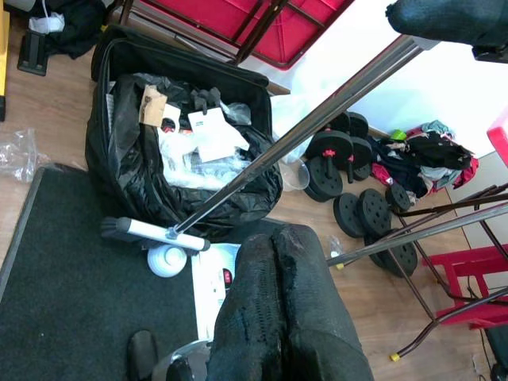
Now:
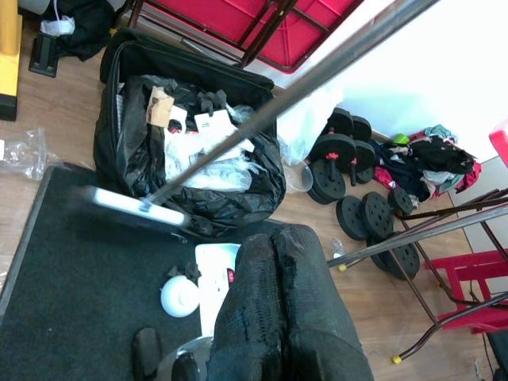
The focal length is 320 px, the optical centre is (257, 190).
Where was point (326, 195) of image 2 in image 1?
[323, 193]
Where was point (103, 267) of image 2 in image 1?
[96, 269]
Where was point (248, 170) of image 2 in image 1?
[243, 169]
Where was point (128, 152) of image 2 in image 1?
[120, 153]
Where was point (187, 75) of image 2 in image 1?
[180, 73]
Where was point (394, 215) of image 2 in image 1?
[392, 212]
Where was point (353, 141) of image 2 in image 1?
[350, 138]
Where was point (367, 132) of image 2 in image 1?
[364, 129]
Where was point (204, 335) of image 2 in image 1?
[200, 338]
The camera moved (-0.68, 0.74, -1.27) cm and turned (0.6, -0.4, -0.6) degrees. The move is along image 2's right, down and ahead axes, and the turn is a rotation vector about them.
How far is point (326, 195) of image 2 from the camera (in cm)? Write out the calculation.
Match in image 1: (323, 193)
Lens distortion: small
Corrected for the turn = (323, 193) rotated by (-0.6, 0.4, 0.6) degrees = (325, 197)
Shift in y = 197 - 195 = 2 px, too small to triangulate
Estimated depth: about 129.5 cm
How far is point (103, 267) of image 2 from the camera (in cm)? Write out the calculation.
Match in image 1: (96, 269)
Lens distortion: small
Corrected for the turn = (96, 269) rotated by (-0.6, 0.4, 0.6) degrees = (98, 271)
Shift in x = 98 - 103 = -5 px, too small to triangulate
Estimated depth: about 75.4 cm
